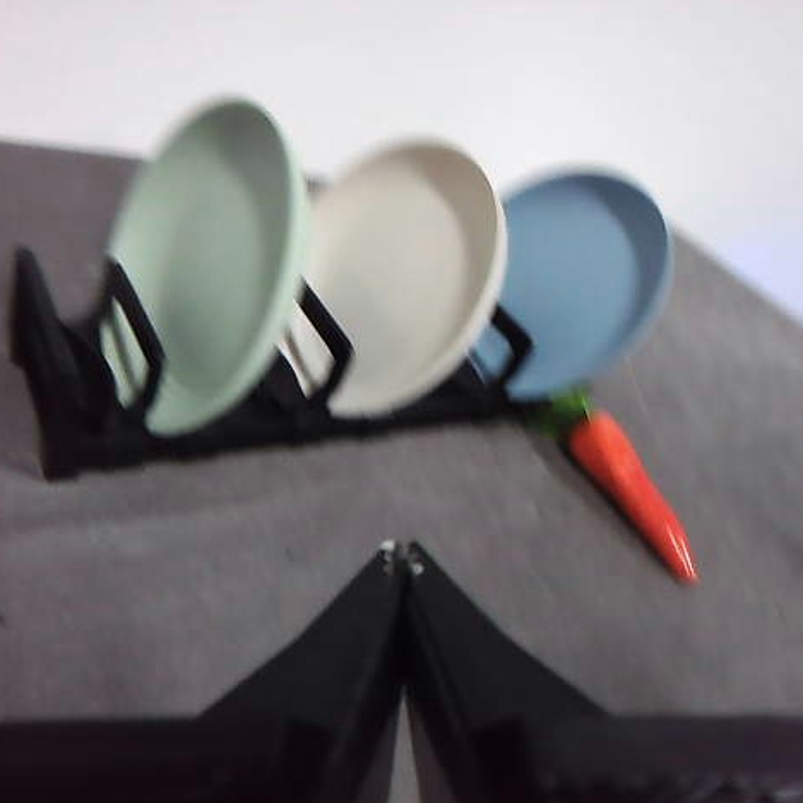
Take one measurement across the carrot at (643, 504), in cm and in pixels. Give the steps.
True size ≈ 14.0 cm
Edges: (579, 419), (698, 577)
Size in pixels = √((698 - 579)² + (577 - 419)²) = 198 px
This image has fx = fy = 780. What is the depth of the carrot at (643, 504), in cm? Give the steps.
Depth = focal length × true size / size in pixels = 780 × 14.0 / 198 = 55.2 cm
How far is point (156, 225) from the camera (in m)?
0.50
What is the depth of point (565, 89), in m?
0.96
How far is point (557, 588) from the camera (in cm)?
49.1
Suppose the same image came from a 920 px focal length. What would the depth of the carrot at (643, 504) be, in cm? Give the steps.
Depth = focal length × true size / size in pixels = 920 × 14.0 / 198 = 65.1 cm
